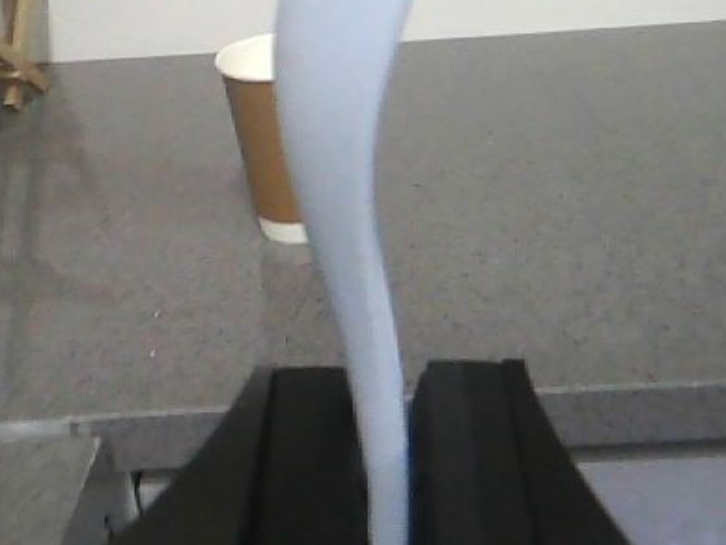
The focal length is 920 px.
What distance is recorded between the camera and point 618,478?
55.3cm

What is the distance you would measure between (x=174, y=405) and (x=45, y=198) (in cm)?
29.6

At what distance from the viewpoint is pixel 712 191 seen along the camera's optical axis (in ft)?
2.210

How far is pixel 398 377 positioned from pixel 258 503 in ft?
0.067

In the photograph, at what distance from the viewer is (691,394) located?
1.668 feet

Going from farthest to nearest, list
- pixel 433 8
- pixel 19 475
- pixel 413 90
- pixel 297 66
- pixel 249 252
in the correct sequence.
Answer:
pixel 433 8 → pixel 413 90 → pixel 249 252 → pixel 19 475 → pixel 297 66

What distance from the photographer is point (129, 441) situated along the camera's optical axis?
0.526 meters

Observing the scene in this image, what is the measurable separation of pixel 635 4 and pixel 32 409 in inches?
29.59

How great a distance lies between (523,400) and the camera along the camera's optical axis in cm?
10.8

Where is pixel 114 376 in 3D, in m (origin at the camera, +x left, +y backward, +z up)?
(0.144, -0.549, -0.059)

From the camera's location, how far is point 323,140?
0.306 ft

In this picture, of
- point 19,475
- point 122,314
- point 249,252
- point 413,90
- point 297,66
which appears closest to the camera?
point 297,66

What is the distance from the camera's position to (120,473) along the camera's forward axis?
0.539m

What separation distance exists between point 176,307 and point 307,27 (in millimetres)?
524

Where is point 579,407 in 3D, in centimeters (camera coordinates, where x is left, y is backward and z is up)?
(-11.9, -51.4, -7.4)

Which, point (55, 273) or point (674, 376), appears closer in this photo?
point (674, 376)

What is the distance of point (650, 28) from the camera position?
3.206 feet

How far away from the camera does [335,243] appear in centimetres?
9.9

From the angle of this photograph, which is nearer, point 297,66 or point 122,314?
point 297,66

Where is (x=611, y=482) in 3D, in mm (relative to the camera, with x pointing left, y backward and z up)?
(-146, -553, -122)

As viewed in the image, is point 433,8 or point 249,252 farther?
point 433,8

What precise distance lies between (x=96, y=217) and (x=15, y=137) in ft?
0.650

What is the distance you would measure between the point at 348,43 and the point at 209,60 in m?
0.941
